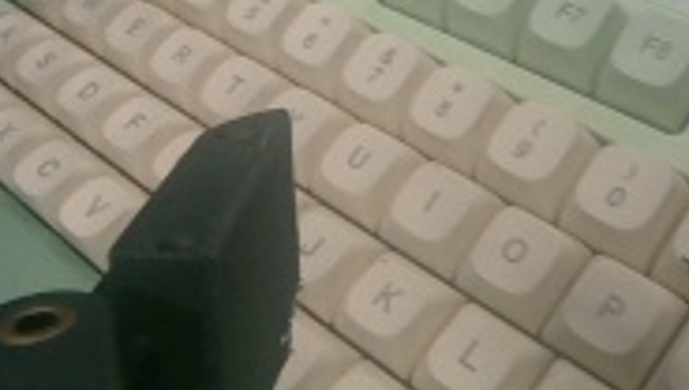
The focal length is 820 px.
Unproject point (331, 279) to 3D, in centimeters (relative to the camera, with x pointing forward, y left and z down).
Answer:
(14.8, 0.2, 1.5)

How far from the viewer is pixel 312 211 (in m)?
0.158

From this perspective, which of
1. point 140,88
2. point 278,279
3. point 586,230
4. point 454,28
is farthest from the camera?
point 140,88

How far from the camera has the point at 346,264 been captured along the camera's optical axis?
14.8 centimetres

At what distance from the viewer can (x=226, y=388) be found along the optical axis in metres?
0.077

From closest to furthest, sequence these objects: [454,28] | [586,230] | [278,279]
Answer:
[278,279], [586,230], [454,28]

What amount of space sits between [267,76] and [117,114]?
0.036 meters

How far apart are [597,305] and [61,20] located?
15.4cm

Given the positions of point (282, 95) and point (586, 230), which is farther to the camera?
point (282, 95)

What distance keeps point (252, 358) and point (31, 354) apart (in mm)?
22

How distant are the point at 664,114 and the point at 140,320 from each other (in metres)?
0.105

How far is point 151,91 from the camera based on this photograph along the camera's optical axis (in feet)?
0.647

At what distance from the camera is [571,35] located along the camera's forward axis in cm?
15.1

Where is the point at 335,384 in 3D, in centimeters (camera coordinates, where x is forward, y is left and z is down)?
(13.7, 0.1, 3.1)

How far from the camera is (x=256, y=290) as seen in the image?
87 millimetres

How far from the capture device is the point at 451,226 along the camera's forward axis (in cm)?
14.4

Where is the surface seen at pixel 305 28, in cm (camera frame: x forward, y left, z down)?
(17.8, 0.8, -3.6)

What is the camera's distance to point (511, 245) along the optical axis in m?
0.139

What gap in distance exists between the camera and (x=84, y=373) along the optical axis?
0.224 ft

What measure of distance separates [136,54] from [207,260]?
0.134 m

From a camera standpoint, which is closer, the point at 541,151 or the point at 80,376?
the point at 80,376

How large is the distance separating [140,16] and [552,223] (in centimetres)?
11.5

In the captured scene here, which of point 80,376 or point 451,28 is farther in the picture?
point 451,28
